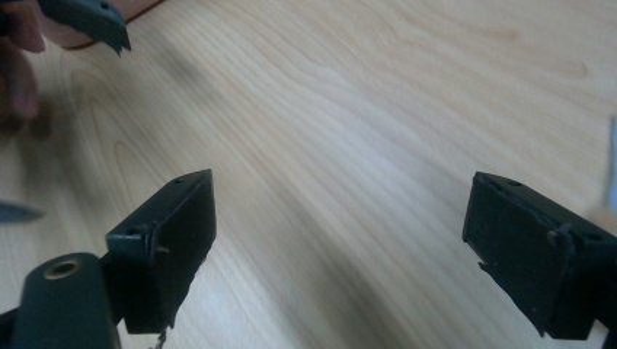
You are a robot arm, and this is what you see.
* **the spot at pixel (109, 109) camera range:** 211 mm
* **camera range gap the spot at pixel (249, 54) over the spot at pixel (317, 279):** 72 mm
* **camera-to-spot at pixel (441, 322) distance:** 128 mm
* **straight-line distance the spot at pixel (249, 54) to the spot at pixel (441, 322):** 191 mm
* **the spot at pixel (154, 261) distance from viewpoint:** 65 mm
* **further back: the spot at pixel (478, 165) or the spot at pixel (531, 269):** the spot at pixel (478, 165)
